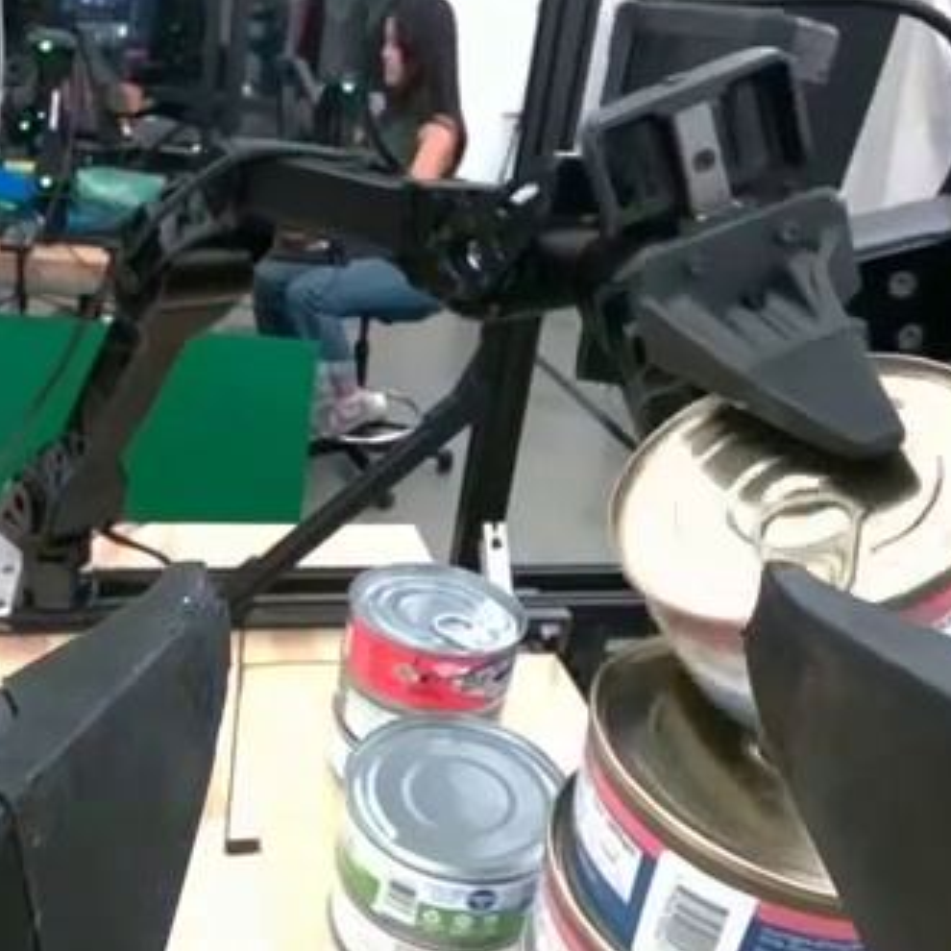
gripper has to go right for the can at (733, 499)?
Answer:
Yes
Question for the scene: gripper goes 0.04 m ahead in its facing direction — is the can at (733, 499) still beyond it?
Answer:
Yes
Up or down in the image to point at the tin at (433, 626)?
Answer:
Down
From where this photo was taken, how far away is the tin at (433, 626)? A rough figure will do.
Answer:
0.45 m
